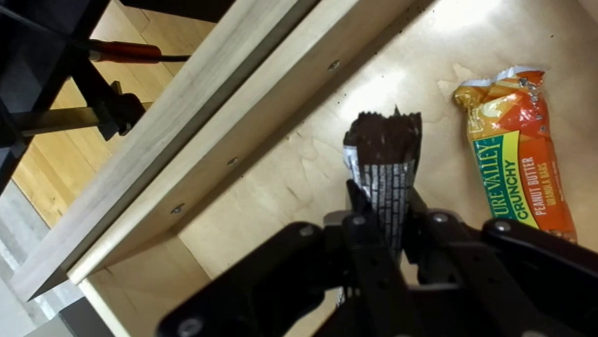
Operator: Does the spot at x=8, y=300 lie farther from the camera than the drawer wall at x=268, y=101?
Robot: yes
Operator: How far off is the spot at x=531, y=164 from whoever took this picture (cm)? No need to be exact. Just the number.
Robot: 20
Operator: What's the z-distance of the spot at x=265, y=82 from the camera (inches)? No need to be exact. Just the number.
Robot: 7
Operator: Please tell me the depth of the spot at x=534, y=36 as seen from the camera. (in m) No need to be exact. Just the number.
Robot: 0.21
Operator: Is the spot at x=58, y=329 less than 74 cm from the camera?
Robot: no
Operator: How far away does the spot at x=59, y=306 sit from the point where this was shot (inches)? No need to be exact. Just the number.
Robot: 66
